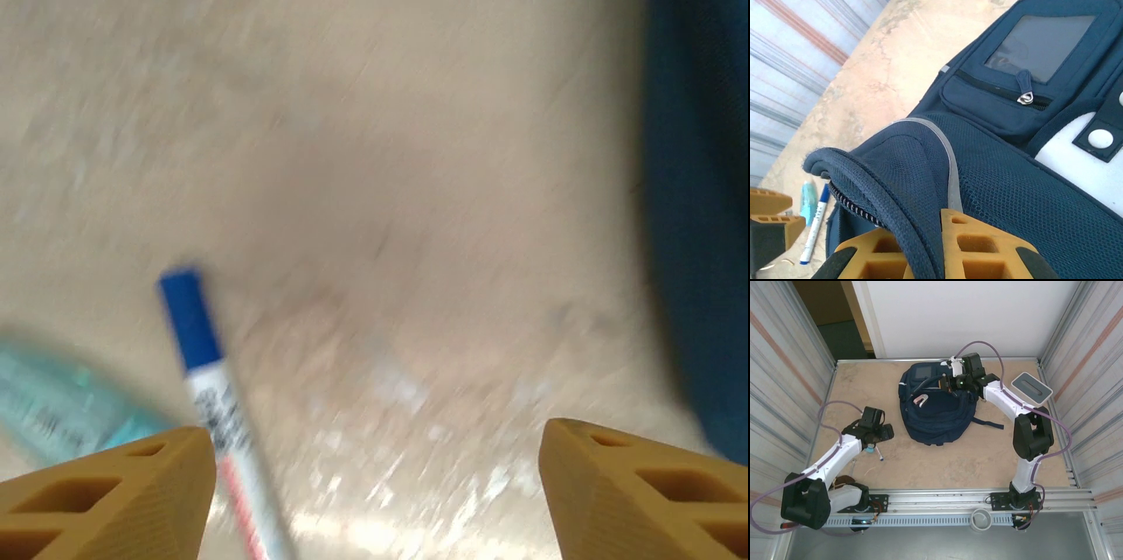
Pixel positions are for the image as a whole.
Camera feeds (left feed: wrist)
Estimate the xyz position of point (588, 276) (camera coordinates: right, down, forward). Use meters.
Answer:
(0.085, -0.002, 0.177)

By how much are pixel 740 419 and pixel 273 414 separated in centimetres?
18.3

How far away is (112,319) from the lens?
158mm

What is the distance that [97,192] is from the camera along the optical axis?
160 millimetres

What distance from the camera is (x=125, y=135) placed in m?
0.161

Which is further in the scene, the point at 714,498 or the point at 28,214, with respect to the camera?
the point at 28,214

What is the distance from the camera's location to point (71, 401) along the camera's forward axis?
0.146 meters

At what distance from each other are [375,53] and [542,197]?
0.083 m

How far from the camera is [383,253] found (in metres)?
0.169

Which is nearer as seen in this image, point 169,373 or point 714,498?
point 714,498

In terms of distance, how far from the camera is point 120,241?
160 mm

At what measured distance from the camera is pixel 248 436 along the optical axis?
16.1 centimetres

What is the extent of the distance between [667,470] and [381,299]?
0.109 metres

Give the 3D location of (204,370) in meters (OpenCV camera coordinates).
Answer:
(-0.054, 0.030, 0.150)

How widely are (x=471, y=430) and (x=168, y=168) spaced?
14.6 centimetres

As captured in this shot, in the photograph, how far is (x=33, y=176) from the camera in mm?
158
